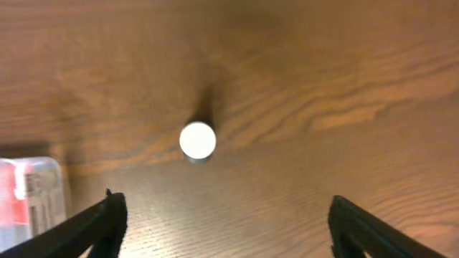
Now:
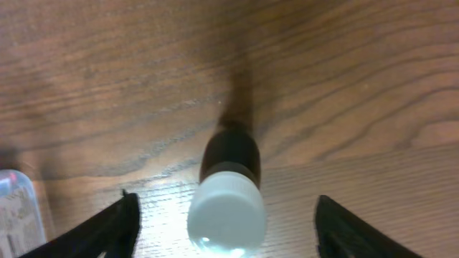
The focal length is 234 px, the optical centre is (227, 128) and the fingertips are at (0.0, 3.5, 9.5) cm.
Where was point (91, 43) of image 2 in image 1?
[110, 72]
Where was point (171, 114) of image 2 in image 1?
[160, 116]
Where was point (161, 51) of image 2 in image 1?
[156, 77]
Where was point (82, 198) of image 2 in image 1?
[96, 176]
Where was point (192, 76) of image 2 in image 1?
[174, 92]
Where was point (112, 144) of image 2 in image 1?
[120, 137]
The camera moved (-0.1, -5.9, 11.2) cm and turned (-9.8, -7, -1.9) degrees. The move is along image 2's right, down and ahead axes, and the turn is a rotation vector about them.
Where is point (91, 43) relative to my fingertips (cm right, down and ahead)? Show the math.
Match in image 1: (110, 72)
Lens distortion: small
With the camera's turn undone = (110, 72) rotated by (9.8, 7, 1.9) degrees = (141, 28)
Disparity in x = 141 - 91 = 50 px
Pixels from centre = 141 - 227 = -86 px
Depth = (focal length · move right - pixels from centre · move ahead) / disparity = (234 · (-0.1) - (-86) · 11.2) / 50 = (-23.4 - (-963.2)) / 50 = 939.8 / 50 = 18.8 cm
Right of the camera ≈ -11.1 cm
Down from the camera ≈ -6.9 cm
From the fingertips = (right, down, depth) - fingertips = (-11.1, -6.9, 18.8) - (0.0, 3.5, 9.5) = (-11.1, -10.4, 9.3) cm
Would the fingertips close on that exact spot? no
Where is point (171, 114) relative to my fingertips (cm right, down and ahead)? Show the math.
Match in image 1: (160, 116)
Lens distortion: small
With the camera's turn undone = (160, 116) rotated by (9.8, 7, 1.9) degrees = (190, 74)
Disparity in y = 74 - 114 = -40 px
Pixels from centre = 74 - 128 = -54 px
Depth = (focal length · move down - pixels from centre · move ahead) / disparity = (234 · (-5.9) - (-54) · 11.2) / (-40) = (-1380.6 - (-604.8)) / (-40) = -775.8 / (-40) = 19.4 cm
Right of the camera = (x - centre x) · depth / focal length = (171 - 227) · 19.4 / 234 = -4.6 cm
Down from the camera = (y - centre y) · depth / focal length = (114 - 128) · 19.4 / 234 = -1.2 cm
From the fingertips = (right, down, depth) - fingertips = (-4.6, -1.2, 19.4) - (0.0, 3.5, 9.5) = (-4.6, -4.7, 9.9) cm
Would the fingertips close on that exact spot? no
